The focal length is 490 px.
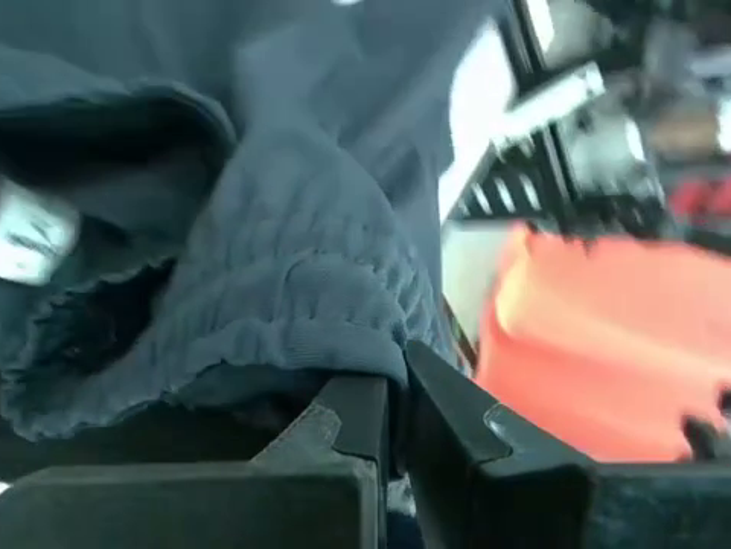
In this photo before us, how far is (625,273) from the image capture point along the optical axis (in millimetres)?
2456

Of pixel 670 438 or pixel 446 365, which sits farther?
pixel 670 438

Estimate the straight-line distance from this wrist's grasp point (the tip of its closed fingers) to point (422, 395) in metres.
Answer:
0.029

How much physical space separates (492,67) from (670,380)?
79.76 inches

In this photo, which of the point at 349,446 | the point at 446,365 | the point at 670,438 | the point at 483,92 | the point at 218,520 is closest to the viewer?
the point at 218,520

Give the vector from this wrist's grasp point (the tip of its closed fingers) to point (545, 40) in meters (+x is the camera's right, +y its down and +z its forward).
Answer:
(0.236, -0.335, 0.562)

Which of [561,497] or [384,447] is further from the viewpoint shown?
[384,447]

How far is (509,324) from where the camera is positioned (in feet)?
8.461

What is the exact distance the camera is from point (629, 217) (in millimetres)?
755

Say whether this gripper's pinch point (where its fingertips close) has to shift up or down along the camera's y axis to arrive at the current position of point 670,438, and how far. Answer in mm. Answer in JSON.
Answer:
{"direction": "down", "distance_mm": 650}

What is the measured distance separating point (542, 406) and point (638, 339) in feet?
1.735

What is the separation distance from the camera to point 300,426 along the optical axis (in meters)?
0.067

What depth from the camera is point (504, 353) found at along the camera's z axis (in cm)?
251.3

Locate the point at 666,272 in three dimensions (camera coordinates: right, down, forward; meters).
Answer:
(1.418, -0.010, 2.369)

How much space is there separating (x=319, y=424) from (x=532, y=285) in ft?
8.911

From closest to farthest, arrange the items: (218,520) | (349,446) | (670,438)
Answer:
(218,520), (349,446), (670,438)

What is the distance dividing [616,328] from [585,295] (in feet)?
0.729

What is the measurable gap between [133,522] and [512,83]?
74.5 centimetres

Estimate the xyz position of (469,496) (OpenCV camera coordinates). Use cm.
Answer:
(1.3, 2.7, 6.0)

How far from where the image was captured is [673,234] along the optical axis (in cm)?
74.5

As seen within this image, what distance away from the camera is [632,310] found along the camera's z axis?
2.354 m

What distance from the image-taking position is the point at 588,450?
2135mm

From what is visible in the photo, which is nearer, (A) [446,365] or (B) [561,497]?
(B) [561,497]

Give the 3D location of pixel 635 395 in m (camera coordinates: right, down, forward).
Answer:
(1.173, 0.527, 2.170)

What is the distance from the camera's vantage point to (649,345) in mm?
2248

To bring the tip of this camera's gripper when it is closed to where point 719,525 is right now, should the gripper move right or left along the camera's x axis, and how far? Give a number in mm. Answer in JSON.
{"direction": "right", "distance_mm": 20}
